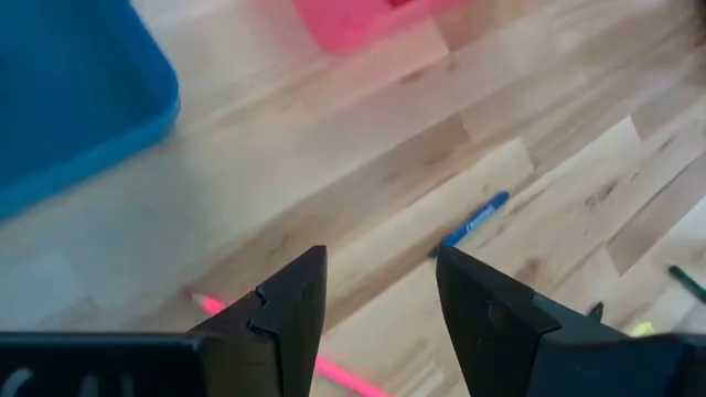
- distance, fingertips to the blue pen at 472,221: 7.8 in.
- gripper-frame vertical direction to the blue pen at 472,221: Down.
